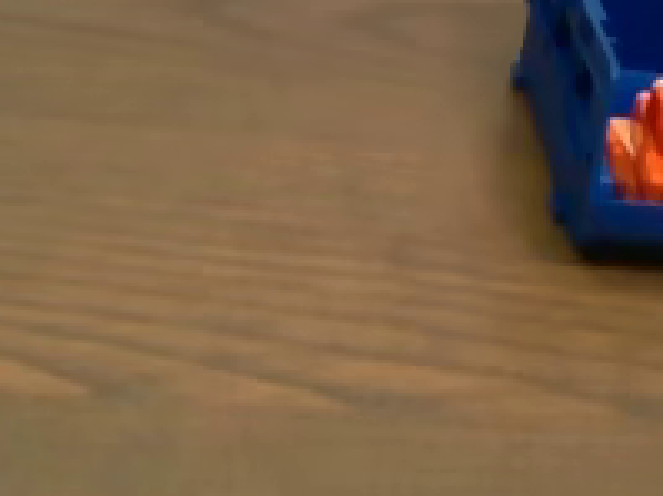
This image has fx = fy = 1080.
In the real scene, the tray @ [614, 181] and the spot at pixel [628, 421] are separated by 104mm, point to point.
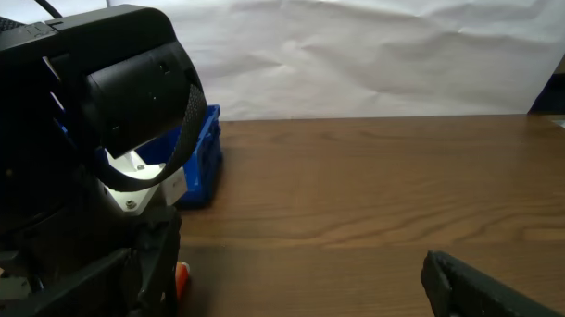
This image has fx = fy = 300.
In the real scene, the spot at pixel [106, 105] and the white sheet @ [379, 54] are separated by 514mm, point to point.
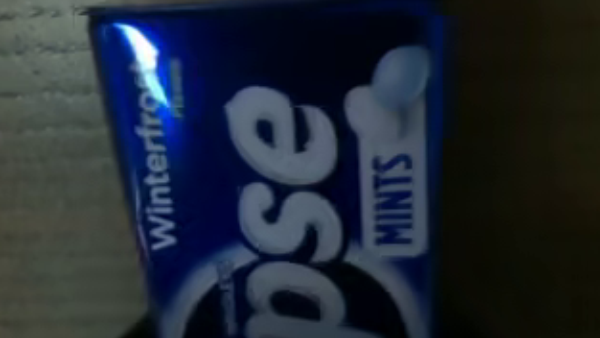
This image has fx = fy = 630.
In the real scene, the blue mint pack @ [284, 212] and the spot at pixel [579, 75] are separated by 48mm, point to point.
